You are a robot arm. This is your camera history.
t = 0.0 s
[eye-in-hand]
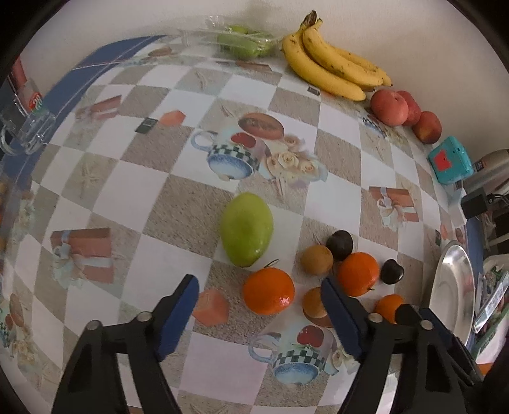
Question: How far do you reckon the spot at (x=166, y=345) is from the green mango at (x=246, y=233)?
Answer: 0.086 meters

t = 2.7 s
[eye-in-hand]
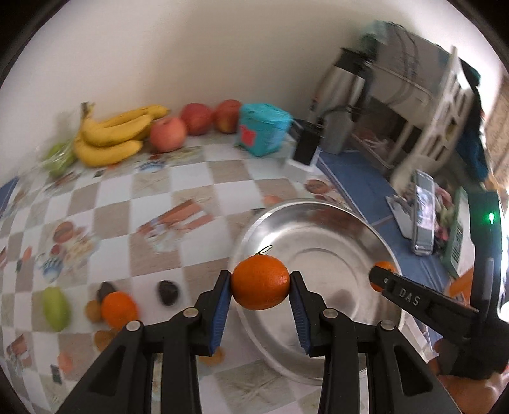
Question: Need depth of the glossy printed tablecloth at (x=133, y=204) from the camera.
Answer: Maybe 0.244 meters.

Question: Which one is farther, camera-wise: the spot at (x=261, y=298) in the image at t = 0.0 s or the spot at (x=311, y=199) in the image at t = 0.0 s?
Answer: It's the spot at (x=311, y=199) in the image at t = 0.0 s.

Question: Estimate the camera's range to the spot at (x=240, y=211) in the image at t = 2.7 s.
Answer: It's 0.272 meters away.

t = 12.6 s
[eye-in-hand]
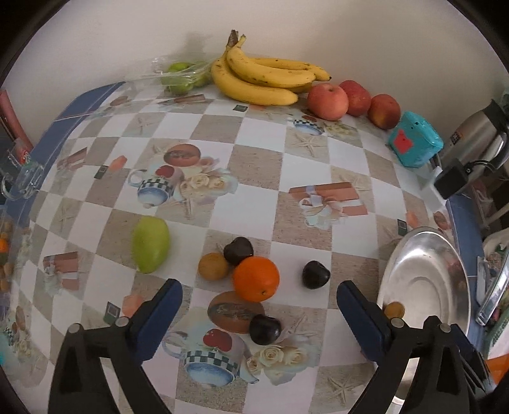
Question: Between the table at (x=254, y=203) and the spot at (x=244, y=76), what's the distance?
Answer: ~0.232 meters

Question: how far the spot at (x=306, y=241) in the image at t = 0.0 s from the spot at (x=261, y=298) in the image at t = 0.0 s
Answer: Around 0.072 meters, point to point.

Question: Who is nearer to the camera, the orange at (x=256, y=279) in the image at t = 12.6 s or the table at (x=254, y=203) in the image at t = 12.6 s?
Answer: The orange is closer to the camera.

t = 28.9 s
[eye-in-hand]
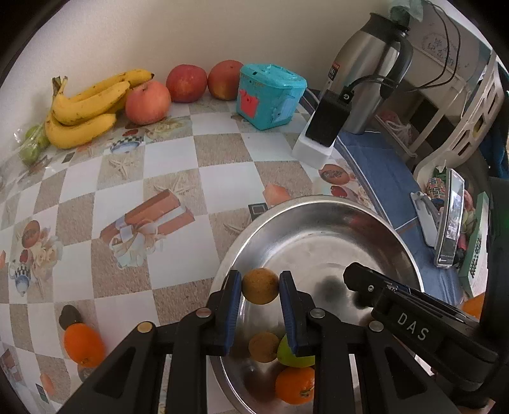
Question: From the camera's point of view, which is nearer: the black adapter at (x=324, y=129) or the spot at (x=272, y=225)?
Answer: The spot at (x=272, y=225) is closest.

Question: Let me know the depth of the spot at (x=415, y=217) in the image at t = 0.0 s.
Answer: I'd say 0.213 meters.

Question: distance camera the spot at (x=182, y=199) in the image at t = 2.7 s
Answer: The depth is 0.266 meters.

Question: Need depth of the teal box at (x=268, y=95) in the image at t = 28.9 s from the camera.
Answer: The teal box at (x=268, y=95) in the image at t = 28.9 s sits about 0.213 meters away.

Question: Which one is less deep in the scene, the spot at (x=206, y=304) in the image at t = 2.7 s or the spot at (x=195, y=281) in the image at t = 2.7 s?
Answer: I'd say the spot at (x=206, y=304) in the image at t = 2.7 s.

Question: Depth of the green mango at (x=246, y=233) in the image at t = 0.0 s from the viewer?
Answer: About 0.129 meters from the camera.

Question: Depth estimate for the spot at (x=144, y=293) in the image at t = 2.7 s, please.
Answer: 0.181 meters.

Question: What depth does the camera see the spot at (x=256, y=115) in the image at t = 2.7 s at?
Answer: The depth is 0.300 meters.

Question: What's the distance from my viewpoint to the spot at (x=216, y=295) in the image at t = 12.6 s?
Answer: Around 0.171 meters.

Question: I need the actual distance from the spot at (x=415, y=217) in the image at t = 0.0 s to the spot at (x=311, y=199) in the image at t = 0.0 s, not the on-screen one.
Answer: Just about 0.174 meters.

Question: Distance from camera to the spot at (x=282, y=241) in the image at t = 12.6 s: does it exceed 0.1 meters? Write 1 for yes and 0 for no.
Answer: 1

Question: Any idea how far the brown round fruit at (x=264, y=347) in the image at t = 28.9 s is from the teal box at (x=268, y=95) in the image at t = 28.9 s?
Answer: approx 0.272 meters

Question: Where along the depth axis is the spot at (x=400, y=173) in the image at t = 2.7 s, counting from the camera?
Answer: Somewhere near 0.399 meters.

